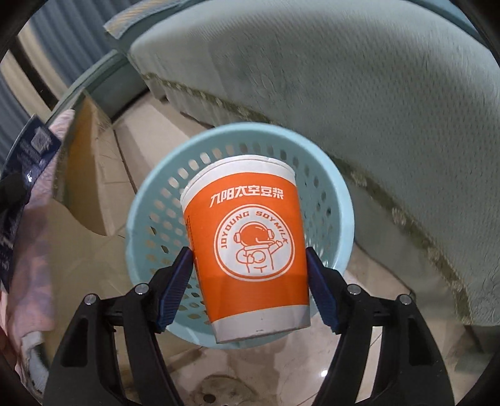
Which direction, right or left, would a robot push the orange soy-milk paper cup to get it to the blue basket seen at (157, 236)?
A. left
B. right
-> A
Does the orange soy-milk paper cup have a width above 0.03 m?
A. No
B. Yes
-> B
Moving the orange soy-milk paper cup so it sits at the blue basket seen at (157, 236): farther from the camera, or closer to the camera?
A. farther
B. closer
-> A
